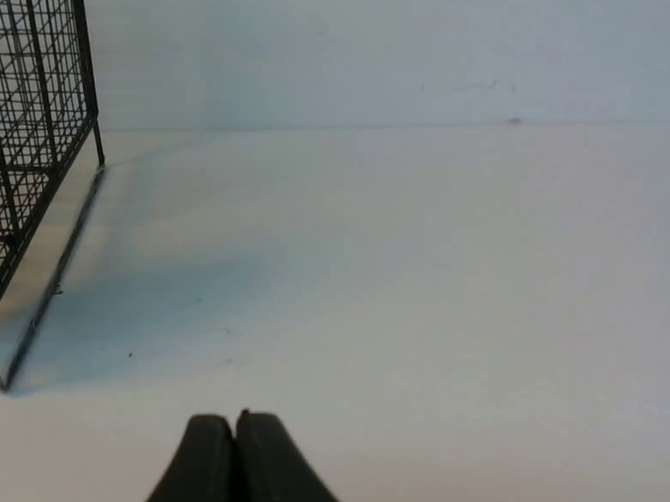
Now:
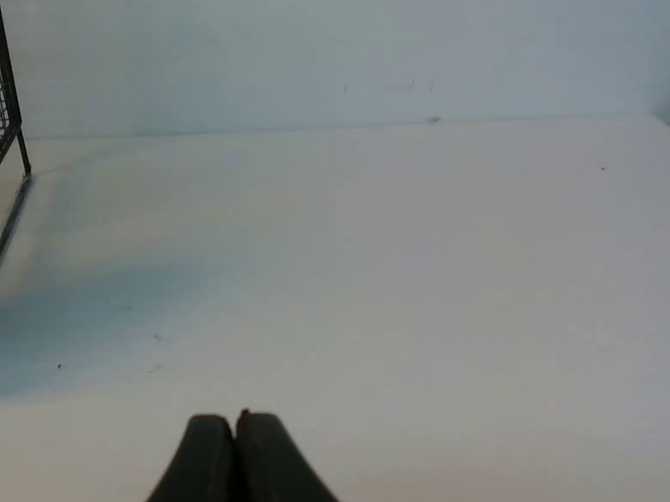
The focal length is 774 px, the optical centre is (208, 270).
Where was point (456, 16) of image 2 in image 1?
[545, 14]
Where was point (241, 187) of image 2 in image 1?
[315, 184]
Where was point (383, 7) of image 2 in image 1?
[468, 4]
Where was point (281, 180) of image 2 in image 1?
[355, 177]
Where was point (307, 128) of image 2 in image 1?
[383, 126]
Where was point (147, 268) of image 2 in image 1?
[218, 262]
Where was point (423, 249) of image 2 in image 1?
[502, 253]
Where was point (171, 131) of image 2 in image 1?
[245, 126]
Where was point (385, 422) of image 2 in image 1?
[458, 427]
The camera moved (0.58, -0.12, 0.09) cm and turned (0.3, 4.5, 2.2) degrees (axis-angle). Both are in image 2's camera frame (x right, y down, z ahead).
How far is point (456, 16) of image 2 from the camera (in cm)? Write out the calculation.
Match in image 1: (545, 14)
Lens distortion: small
Corrected for the turn = (545, 14) rotated by (-0.3, -4.5, -2.2) degrees = (465, 15)
Shift in x = 465 - 456 = 9 px, too small to triangulate
Estimated depth: about 54.8 cm
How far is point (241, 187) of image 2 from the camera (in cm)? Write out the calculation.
Match in image 1: (315, 184)
Lens distortion: small
Corrected for the turn = (315, 184) rotated by (-0.3, -4.5, -2.2) degrees = (250, 186)
Shift in x = 250 - 241 = 9 px, too small to triangulate
Estimated depth: about 52.5 cm
